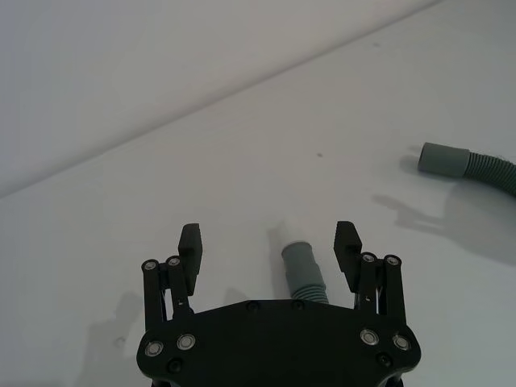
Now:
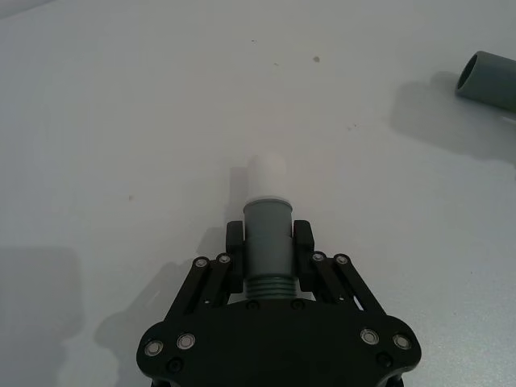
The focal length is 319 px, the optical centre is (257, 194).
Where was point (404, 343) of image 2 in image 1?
on the gripper
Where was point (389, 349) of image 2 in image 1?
on the gripper
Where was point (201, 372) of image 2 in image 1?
on the gripper
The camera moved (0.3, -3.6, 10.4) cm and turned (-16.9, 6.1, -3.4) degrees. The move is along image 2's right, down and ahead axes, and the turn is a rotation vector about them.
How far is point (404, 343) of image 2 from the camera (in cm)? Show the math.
In image 1: it moves with the camera, so can't triangulate
Depth ≈ 9.7 cm
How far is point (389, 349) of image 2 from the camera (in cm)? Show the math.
In image 1: it moves with the camera, so can't triangulate
Depth ≈ 9.4 cm
